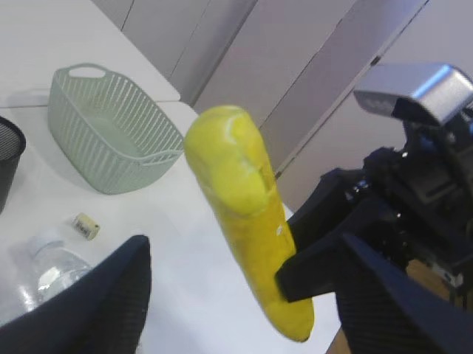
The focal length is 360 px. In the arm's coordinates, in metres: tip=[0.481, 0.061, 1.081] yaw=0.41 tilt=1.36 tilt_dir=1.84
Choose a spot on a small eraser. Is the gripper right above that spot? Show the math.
Small eraser: at (86, 226)
Where the gripper would land: below the image
Offset right in the image ≈ -0.032 m
Offset up in the image ≈ 0.257 m
Image right, in the arm's axes = (cos(yaw), sin(yaw)) = (cos(0.41), sin(0.41)) = (0.917, 0.399)
Image up, in the arm's axes = (-sin(yaw), cos(yaw)) = (-0.399, 0.917)
Move = offset right × image right + offset up × image up = -0.032 × (0.917, 0.399) + 0.257 × (-0.399, 0.917) = (-0.132, 0.223) m
Target = tip + move = (0.481, 0.061) + (-0.132, 0.223) = (0.349, 0.284) m
Length of the move = √((-0.132)² + 0.223²) = 0.259 m
Lined up (within 0.02 m)? 0.259 ≥ 0.02, so no
